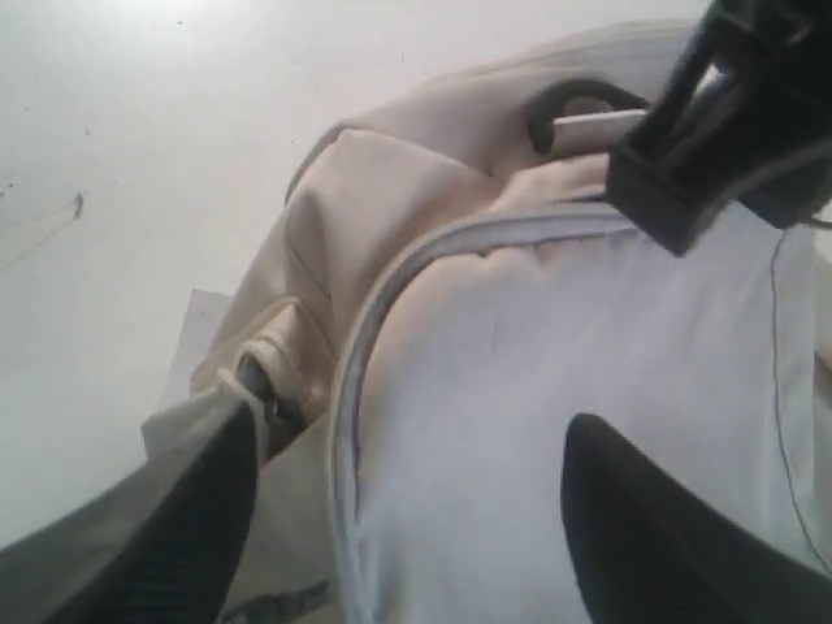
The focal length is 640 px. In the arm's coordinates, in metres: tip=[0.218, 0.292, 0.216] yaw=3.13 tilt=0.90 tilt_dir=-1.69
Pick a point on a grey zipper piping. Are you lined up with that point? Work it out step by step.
Grey zipper piping: at (349, 377)
Going straight down, the gripper lands at: (382, 506)
Offset right in the picture ≈ -0.010 m
Offset up in the picture ≈ 0.027 m
Picture right, in the arm's axes = (cos(yaw), sin(yaw)) = (cos(3.13), sin(3.13)) = (-1.000, 0.012)
Picture up, in the arm's axes = (-sin(yaw), cos(yaw)) = (-0.012, -1.000)
Move = offset right × picture right + offset up × picture up = -0.010 × (-1.000, 0.012) + 0.027 × (-0.012, -1.000) = (0.010, -0.027) m
Target = tip + move = (0.218, 0.292) + (0.010, -0.027) = (0.228, 0.265) m
Length of the move = √(0.010² + (-0.027)²) = 0.029 m
Lined up (within 0.02 m)? 0.029 ≥ 0.02, so no
